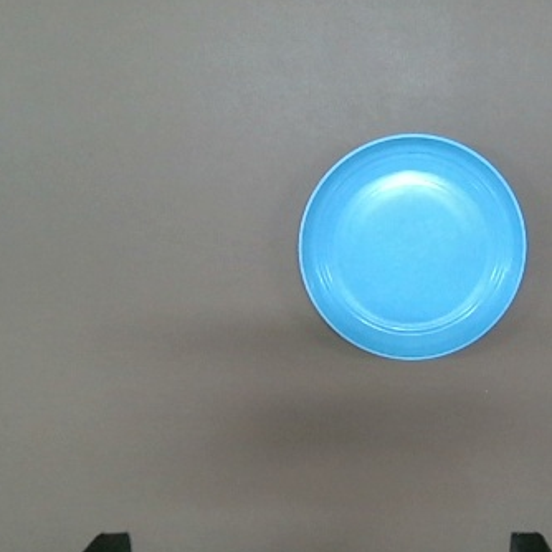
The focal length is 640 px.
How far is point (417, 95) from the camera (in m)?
0.557
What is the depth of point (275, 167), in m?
0.570
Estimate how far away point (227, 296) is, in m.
0.593
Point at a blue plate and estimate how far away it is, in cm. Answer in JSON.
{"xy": [412, 247], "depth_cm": 57.4}
